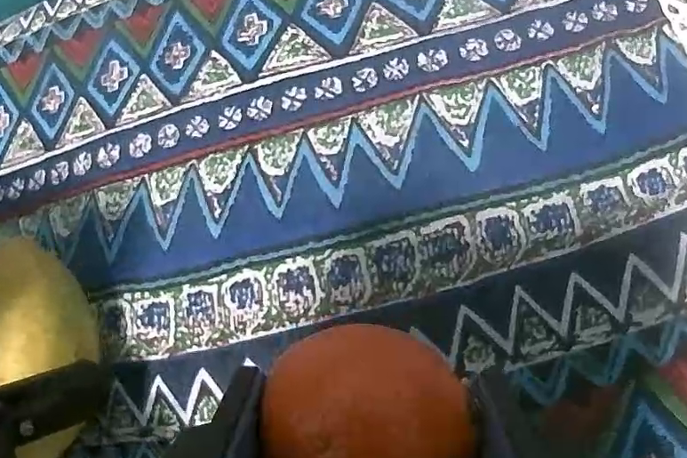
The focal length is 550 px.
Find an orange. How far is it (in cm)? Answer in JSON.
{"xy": [367, 424], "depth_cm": 9.8}
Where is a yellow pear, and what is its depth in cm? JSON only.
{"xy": [16, 319], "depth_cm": 14.4}
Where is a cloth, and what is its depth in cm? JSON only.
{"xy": [426, 107], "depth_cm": 19.8}
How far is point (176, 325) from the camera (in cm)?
19.0
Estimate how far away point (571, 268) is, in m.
0.161
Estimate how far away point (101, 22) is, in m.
0.233
